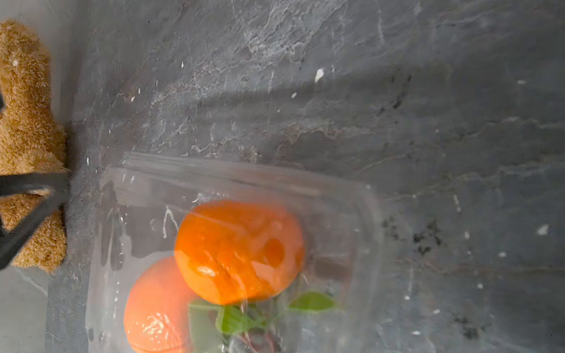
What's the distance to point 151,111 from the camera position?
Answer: 291 millimetres, roughly.
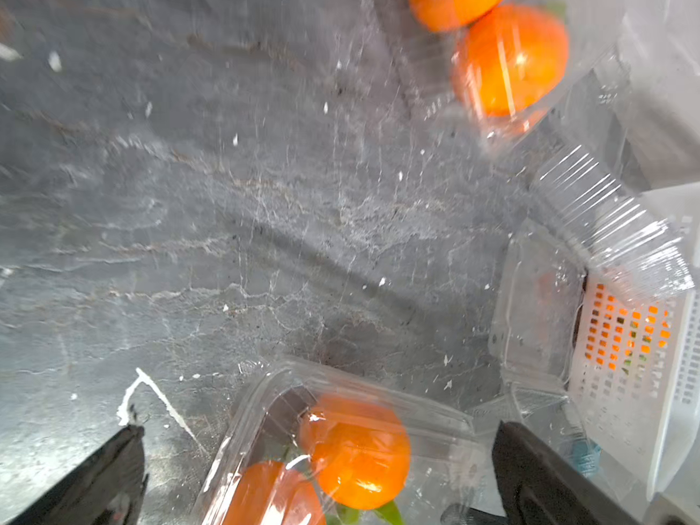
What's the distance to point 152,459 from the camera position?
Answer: 171 millimetres, roughly.
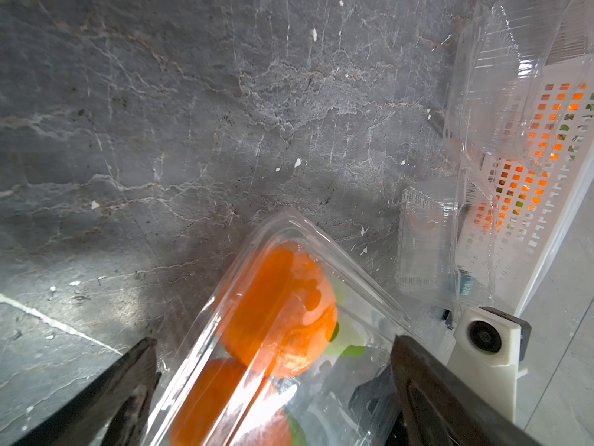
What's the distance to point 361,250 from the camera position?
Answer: 255 millimetres, roughly.
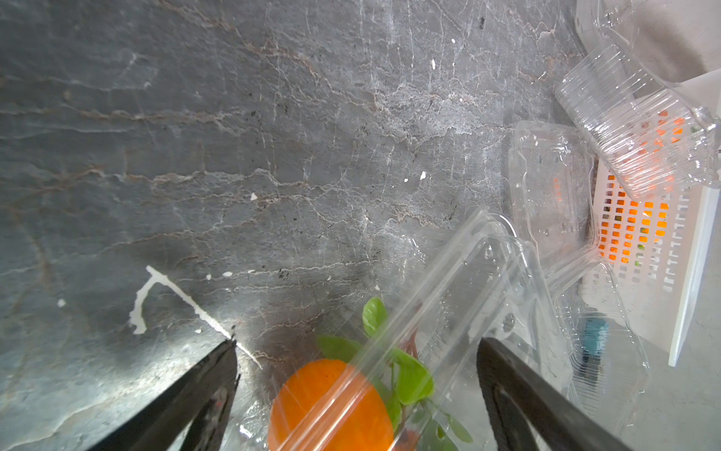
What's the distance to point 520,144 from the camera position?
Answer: 245 millimetres, roughly.
